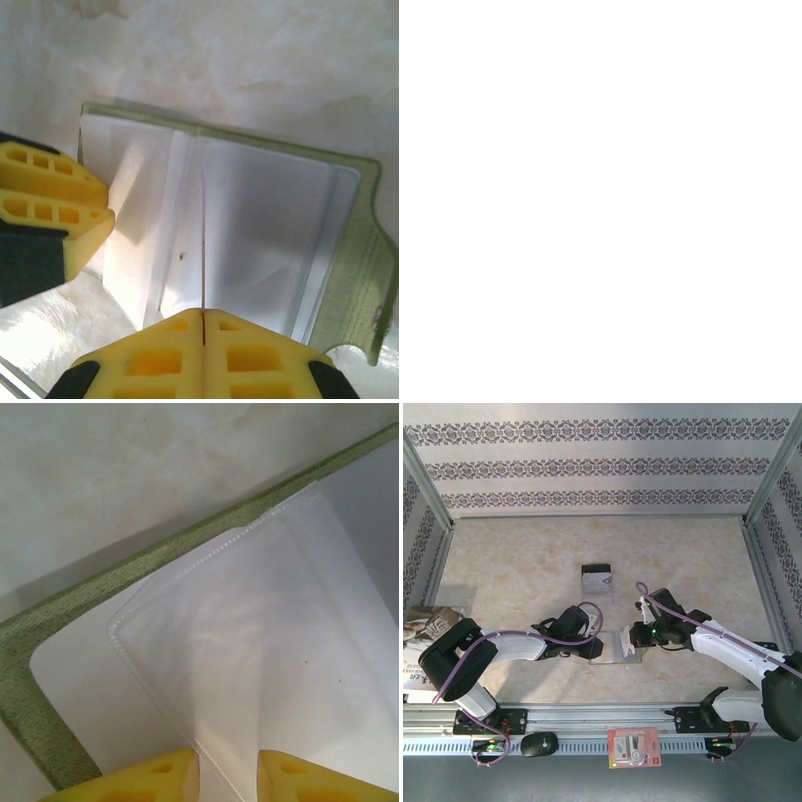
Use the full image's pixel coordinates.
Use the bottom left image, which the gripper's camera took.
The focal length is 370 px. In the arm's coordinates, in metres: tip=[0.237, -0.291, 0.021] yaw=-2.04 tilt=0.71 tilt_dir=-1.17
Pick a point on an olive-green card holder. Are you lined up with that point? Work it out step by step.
Olive-green card holder: at (12, 677)
Going straight down, the gripper lands at: (224, 766)
Error right in the image ≈ -0.049 m
Error up in the image ≈ 0.023 m
Image right, in the arm's axes = (cos(yaw), sin(yaw)) = (cos(-2.04), sin(-2.04)) = (-0.452, -0.892)
Image up, in the arm's axes = (-sin(yaw), cos(yaw)) = (0.892, -0.452)
Move = error right × image right + error up × image up = -0.049 × (-0.452, -0.892) + 0.023 × (0.892, -0.452) = (0.043, 0.033) m
New position = tip + move = (0.237, -0.291) + (0.043, 0.033) = (0.280, -0.258) m
Distance to move = √(0.043² + 0.033²) = 0.054 m
Lined up (within 0.02 m)? 0.054 ≥ 0.02, so no
